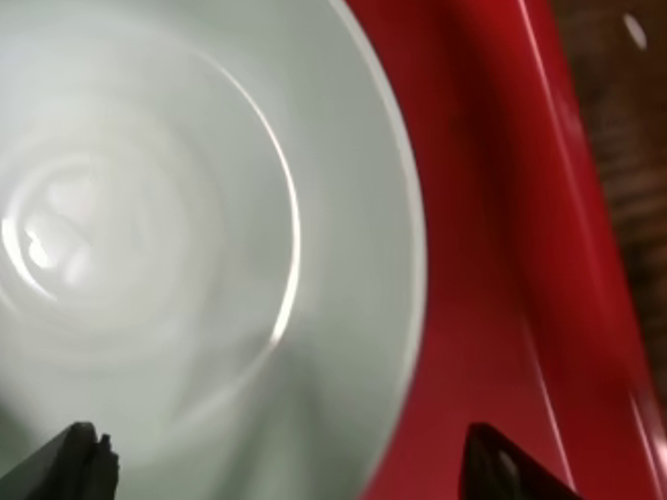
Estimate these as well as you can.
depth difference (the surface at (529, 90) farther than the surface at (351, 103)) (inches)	1.0
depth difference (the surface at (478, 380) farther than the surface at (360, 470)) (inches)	1.8
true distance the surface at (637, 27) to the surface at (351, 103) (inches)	2.9
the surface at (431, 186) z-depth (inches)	5.2
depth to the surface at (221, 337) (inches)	5.2
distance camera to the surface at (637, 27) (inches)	5.2
